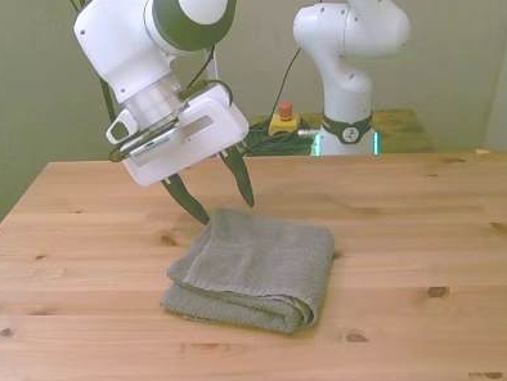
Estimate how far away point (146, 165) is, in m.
0.757
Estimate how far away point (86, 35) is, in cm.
65.0
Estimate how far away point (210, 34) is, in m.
0.624
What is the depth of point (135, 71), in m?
0.668
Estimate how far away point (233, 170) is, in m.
0.733
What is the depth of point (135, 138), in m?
0.725
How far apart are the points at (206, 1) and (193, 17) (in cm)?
2.5
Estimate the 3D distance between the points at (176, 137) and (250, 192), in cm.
13.5
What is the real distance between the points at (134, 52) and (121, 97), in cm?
6.3
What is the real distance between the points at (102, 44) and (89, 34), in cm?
2.0
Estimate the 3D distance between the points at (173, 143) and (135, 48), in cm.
13.9
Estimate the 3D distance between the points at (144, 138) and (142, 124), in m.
0.036
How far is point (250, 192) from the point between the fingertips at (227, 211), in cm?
5.2
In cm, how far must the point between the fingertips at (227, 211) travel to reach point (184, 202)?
6.7
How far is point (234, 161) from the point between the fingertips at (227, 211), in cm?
9.1
